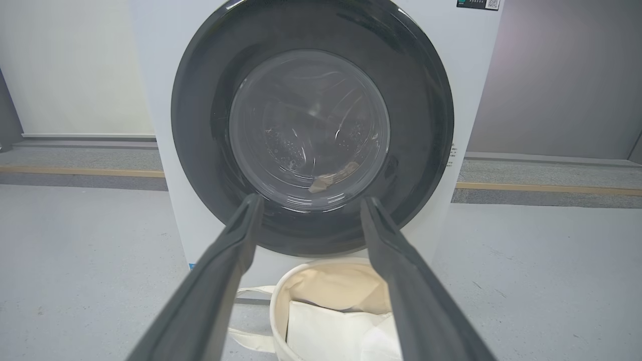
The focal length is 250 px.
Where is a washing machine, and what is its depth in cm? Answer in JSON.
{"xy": [315, 93], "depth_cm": 45.1}
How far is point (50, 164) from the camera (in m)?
1.395
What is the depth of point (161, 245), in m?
0.915
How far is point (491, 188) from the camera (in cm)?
119.4
